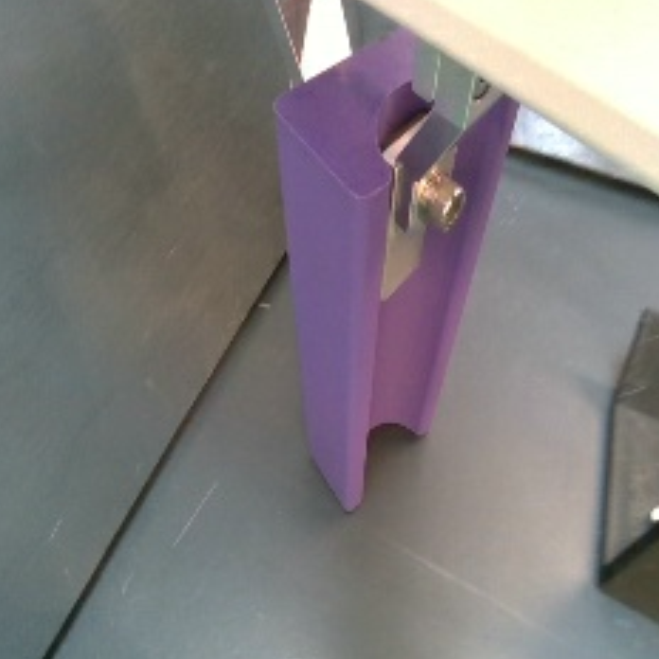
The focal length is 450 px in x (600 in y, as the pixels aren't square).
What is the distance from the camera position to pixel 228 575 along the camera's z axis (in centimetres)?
20.8

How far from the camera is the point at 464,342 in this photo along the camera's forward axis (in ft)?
0.870

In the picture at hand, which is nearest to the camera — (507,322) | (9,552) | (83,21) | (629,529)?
(9,552)

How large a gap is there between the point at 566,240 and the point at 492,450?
0.140m

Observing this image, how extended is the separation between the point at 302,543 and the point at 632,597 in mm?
146

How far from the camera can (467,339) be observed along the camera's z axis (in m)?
0.266

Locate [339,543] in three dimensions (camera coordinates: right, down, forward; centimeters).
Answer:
(0.5, 7.7, 21.3)

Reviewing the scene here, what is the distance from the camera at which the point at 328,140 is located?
0.396 ft

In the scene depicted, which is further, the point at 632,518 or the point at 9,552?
the point at 632,518

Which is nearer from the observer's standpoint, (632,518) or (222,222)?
(632,518)

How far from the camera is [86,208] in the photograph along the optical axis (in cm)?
21.6

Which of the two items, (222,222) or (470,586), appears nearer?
(470,586)

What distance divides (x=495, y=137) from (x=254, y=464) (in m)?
0.166

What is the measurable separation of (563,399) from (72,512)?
9.93 inches

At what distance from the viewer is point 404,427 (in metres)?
0.239

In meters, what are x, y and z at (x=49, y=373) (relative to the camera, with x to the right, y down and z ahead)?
(-0.126, 0.015, 0.199)

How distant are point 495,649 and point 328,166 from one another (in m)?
0.170

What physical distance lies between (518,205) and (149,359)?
0.849 ft

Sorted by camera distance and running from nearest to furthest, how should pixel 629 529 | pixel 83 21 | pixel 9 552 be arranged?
1. pixel 9 552
2. pixel 629 529
3. pixel 83 21

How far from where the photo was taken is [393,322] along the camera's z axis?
0.187 metres

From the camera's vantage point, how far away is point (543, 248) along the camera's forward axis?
299 mm

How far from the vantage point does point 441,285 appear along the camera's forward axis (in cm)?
18.3

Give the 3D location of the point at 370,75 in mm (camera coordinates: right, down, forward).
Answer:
(12, -56, 130)
